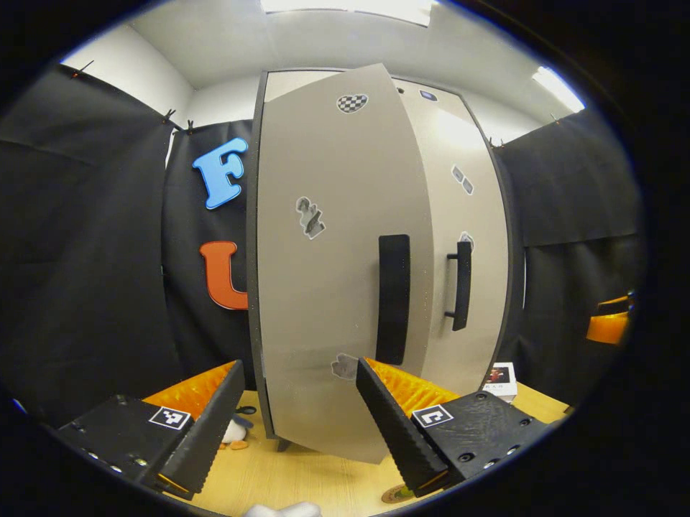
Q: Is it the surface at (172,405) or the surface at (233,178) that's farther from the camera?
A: I'd go with the surface at (233,178).
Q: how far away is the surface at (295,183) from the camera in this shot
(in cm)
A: Estimated at 31.2 cm.
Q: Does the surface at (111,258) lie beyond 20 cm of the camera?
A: yep
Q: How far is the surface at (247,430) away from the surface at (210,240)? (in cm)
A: Roughly 82.4 cm.
